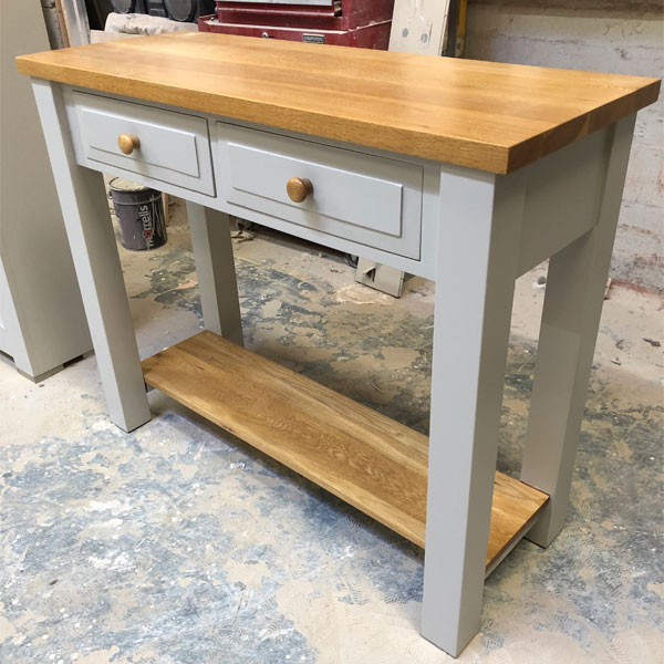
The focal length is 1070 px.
**Question:** Figure out whether the point at [210, 139] or the wooden shelf slat near [325, 437] is nearer the camera. Reply in plain English.
**Answer:** Looks like the point at [210, 139].

**Question:** Please tell me the depth of the wooden table top near [362, 94] as seen from the camera. Give it in centimetres. Reply in plain English.
**Answer:** 167 centimetres, roughly.

**Question:** At what distance from the camera does the black paint bucket near [138, 215] appear? Give it in centimetres. Reply in plain English.
**Answer:** Looks like 338 centimetres.

**Question:** Tell me the distance from the camera to the point at [240, 105]. Give it in centimetres. Reply in plain English.
**Answer:** Roughly 167 centimetres from the viewpoint.

**Question:** Out of the point at [475, 4] and the point at [355, 518], which is closer in? Reply in plain English.
**Answer:** Pretty sure it's the point at [355, 518].

**Question:** So how far is the point at [475, 4] from the wooden table top near [362, 94]? Give it in centimetres. Reply in plain English.
**Answer:** roughly 151 centimetres

